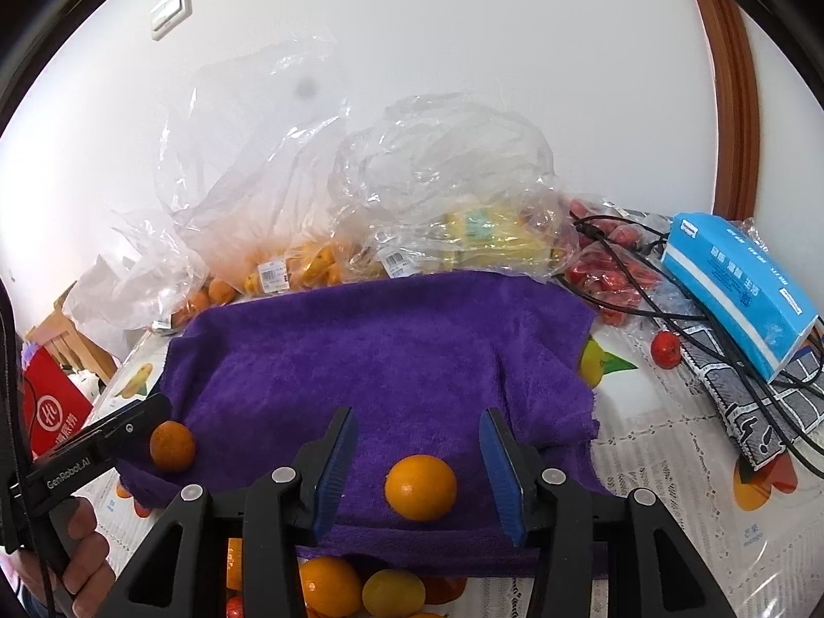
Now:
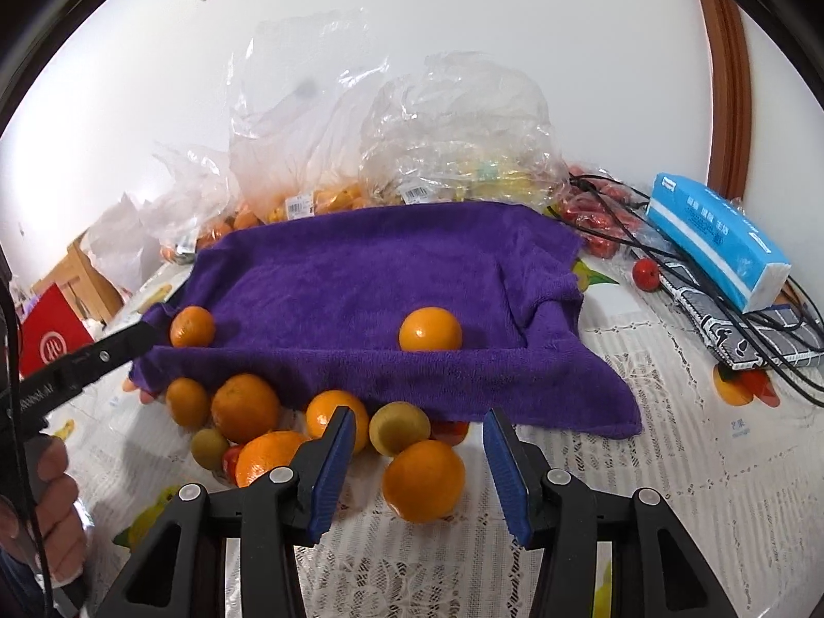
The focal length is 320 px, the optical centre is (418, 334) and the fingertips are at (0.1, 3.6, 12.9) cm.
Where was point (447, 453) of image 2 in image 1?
out of view
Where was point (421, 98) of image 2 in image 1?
[393, 145]
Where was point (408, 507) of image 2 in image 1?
out of view
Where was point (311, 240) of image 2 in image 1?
[286, 322]
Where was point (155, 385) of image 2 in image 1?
[144, 504]
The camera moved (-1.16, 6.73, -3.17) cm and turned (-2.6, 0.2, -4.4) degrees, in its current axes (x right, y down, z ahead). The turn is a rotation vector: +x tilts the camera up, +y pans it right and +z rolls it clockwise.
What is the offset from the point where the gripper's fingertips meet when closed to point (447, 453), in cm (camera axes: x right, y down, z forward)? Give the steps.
In image 1: out of view, so can't triangulate
Estimated depth ≈ 12.3 cm
Right of the camera ≈ 1.2 cm
Down from the camera ≈ 4.8 cm
Offset = (right, down, depth) - fingertips = (1.2, 4.8, 12.3) - (0.1, 3.6, 12.9) = (1.1, 1.2, -0.6) cm
Between the fingers? yes
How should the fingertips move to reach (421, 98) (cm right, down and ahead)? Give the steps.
In image 1: (393, 145)
Lens distortion: too large to triangulate
Estimated depth ≈ 22.5 cm
Right of the camera ≈ 0.3 cm
Down from the camera ≈ -20.8 cm
Offset = (right, down, depth) - fingertips = (0.3, -20.8, 22.5) - (0.1, 3.6, 12.9) = (0.2, -24.4, 9.6) cm
Between the fingers? no
